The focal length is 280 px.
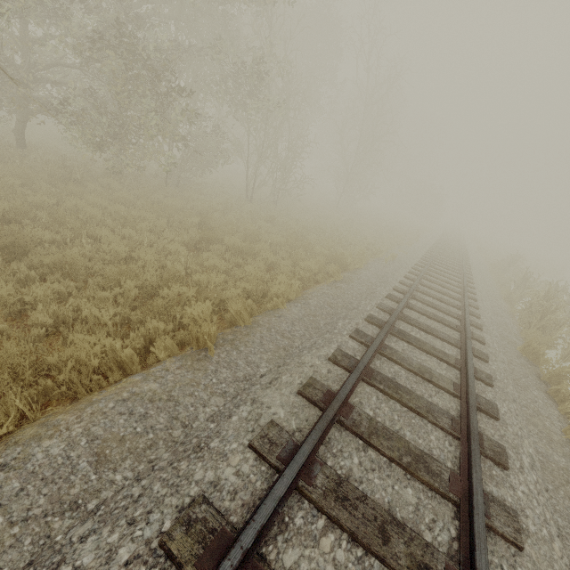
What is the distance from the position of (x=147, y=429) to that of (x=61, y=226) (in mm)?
6444

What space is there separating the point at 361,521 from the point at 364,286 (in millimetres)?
6706

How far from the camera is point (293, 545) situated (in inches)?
85.4

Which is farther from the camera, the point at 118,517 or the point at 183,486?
the point at 183,486

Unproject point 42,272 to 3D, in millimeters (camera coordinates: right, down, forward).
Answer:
(-4371, -233, 5133)

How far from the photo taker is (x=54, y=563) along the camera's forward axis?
1792 mm

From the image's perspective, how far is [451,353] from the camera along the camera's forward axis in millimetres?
5883

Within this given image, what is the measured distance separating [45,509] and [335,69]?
3424cm

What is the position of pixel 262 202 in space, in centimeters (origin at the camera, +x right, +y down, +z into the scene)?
(-133, -481, 1666)

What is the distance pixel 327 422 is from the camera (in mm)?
3023

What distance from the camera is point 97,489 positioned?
89.0 inches

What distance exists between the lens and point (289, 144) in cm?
1534

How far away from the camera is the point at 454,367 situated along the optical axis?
5.34 meters

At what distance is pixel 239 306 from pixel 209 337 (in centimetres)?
113

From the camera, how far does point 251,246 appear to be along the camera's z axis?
879 centimetres

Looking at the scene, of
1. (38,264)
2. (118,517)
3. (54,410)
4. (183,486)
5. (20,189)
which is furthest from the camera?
(20,189)

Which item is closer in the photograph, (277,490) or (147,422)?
(277,490)

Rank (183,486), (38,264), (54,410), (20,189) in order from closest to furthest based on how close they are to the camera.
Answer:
(183,486) → (54,410) → (38,264) → (20,189)

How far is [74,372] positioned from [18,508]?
4.95ft

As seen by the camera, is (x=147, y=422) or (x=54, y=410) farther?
(x=54, y=410)

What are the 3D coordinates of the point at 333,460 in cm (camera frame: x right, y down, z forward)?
(50, 179, 292)

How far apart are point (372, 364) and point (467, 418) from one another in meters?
1.42

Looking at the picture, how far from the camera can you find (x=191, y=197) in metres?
13.1
